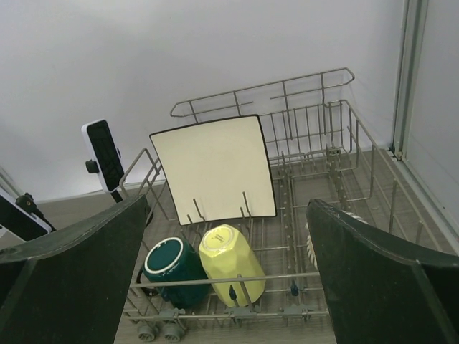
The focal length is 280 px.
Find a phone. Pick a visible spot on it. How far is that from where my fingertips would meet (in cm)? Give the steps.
Where the fingertips would meet: at (225, 205), depth: about 14.9 cm
Phone: at (97, 137), depth: about 56.9 cm
Forward = object depth - fingertip depth = 56.9 - 14.9 = 42.0 cm
Right of the fingertips: about -26.7 cm
Down from the fingertips: about -8.7 cm
Distance = sqrt(forward^2 + right^2 + down^2) = sqrt(42.0^2 + (-26.7)^2 + (-8.7)^2) = 50.5 cm
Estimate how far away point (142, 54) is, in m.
0.654
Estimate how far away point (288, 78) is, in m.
0.663
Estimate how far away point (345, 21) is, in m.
0.584
